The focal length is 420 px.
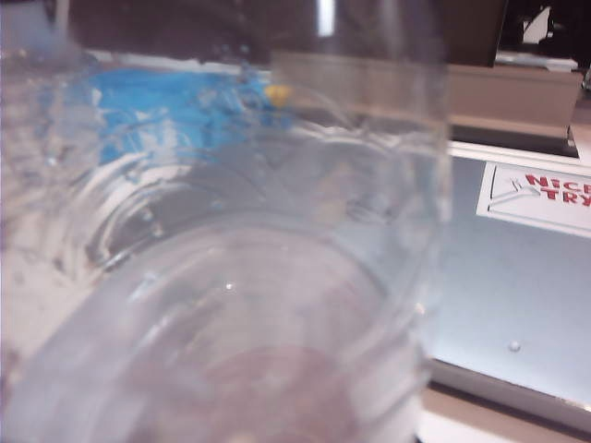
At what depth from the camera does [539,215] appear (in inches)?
10.99

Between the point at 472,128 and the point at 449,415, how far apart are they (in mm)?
373

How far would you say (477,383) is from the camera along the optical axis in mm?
180

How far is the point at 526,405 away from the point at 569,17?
44.9 centimetres

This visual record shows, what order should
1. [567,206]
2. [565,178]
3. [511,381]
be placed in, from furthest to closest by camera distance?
[565,178]
[567,206]
[511,381]

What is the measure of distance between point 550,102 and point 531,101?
19 mm

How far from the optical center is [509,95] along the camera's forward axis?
46.9cm

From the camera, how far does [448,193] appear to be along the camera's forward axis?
306 millimetres

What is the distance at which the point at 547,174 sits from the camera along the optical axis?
1.078 feet

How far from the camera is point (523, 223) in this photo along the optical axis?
27.1cm

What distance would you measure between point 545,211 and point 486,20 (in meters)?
0.29

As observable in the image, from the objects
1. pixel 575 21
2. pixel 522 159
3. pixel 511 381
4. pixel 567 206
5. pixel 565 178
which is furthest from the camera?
pixel 575 21

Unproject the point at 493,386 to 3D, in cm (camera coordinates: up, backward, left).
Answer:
(-7.0, -17.7, -8.1)

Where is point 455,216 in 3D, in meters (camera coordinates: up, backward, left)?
(0.003, -0.279, -0.103)

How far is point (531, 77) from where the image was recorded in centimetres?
45.4

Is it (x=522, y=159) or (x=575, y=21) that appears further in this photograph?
(x=575, y=21)

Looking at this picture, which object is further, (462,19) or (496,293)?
(462,19)

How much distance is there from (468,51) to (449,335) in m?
0.41

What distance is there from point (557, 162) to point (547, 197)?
0.11 metres

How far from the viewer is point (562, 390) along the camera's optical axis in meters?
0.17

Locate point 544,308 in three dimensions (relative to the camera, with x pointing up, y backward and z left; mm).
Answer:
(-44, -209, -120)

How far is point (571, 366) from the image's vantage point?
0.591 feet

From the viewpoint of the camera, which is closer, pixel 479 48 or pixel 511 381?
pixel 511 381
